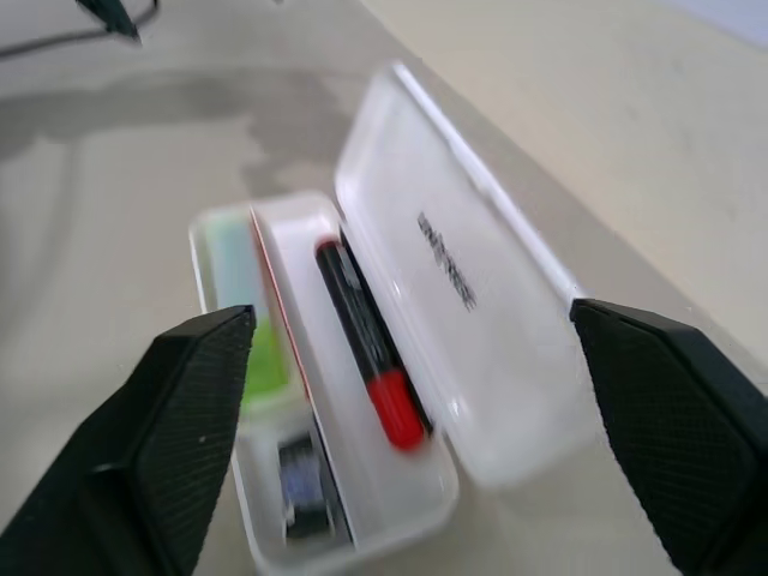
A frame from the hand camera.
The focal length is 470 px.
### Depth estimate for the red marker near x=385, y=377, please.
Approximately 0.21 m.

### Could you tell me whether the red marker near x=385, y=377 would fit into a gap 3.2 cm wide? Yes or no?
Yes

